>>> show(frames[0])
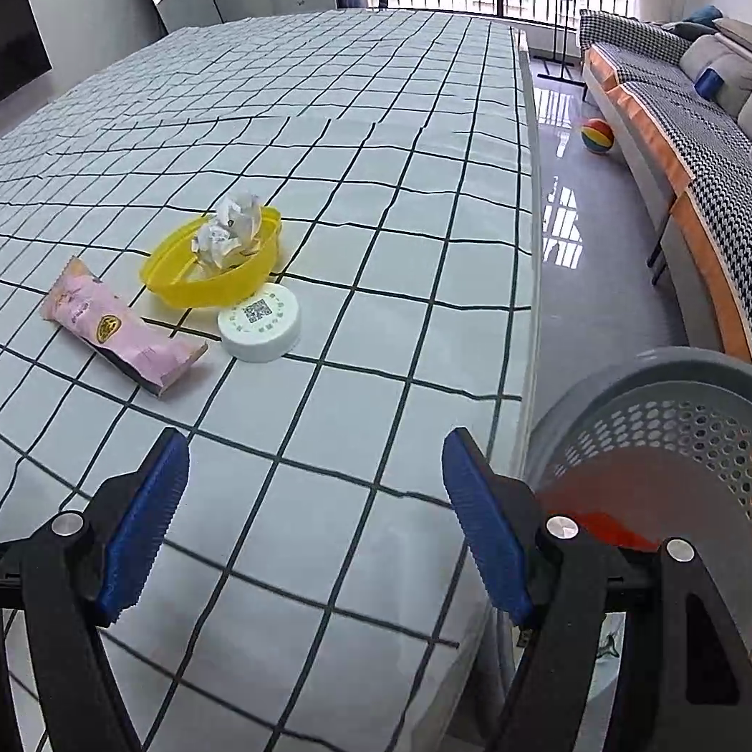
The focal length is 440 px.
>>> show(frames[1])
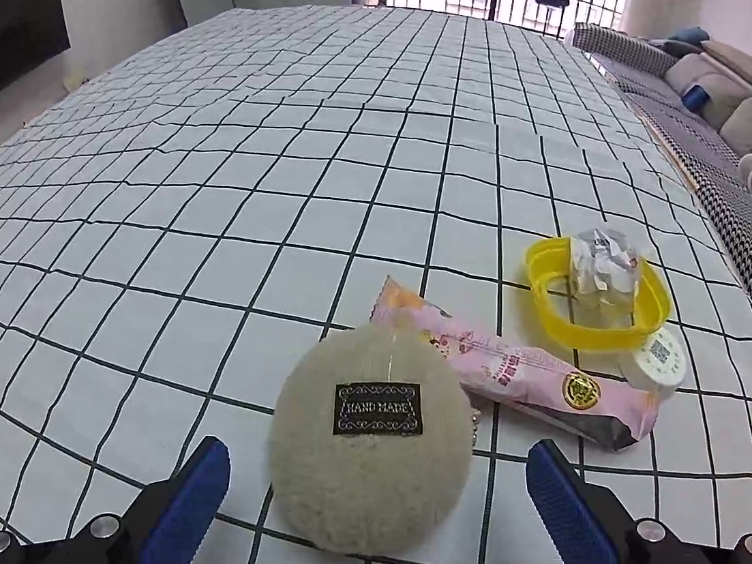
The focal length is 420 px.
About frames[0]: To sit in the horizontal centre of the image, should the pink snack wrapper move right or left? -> Right.
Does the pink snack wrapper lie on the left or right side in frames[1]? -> Right.
